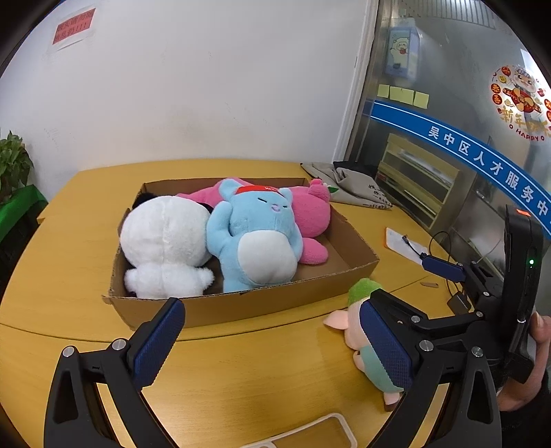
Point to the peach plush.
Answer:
(358,323)

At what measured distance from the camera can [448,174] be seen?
1.955 feet

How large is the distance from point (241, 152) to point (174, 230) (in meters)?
0.732

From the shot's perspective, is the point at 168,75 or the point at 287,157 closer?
the point at 168,75

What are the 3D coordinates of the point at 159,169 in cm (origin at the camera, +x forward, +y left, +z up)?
(74.6, 45.9, 27.1)

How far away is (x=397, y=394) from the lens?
0.643 feet

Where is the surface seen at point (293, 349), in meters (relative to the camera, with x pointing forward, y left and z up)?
(0.282, -0.031, -0.170)

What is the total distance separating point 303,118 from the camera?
88.5 cm

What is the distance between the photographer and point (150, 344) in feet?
0.230

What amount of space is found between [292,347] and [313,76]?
1023 millimetres

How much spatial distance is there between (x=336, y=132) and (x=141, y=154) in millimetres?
953

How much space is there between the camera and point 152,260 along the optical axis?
0.859ft

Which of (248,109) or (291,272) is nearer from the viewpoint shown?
(291,272)

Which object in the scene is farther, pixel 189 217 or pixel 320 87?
pixel 320 87

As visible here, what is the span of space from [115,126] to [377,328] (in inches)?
40.54

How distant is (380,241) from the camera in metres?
0.573

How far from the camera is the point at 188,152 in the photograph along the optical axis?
2.688ft

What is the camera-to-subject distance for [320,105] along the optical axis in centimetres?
86.0
